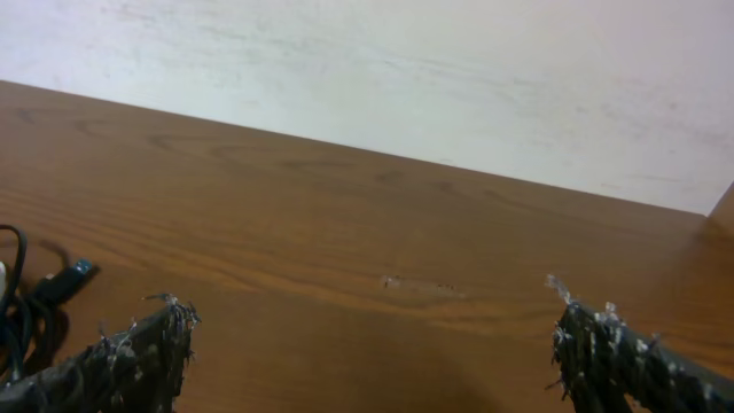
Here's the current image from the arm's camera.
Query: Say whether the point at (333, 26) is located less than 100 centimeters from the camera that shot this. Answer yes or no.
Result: Yes.
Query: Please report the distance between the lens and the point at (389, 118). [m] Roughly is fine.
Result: Approximately 0.59 meters.
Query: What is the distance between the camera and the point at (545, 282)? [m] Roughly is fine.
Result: Approximately 0.40 meters.
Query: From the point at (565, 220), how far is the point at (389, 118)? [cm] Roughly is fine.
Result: Approximately 30 centimeters.
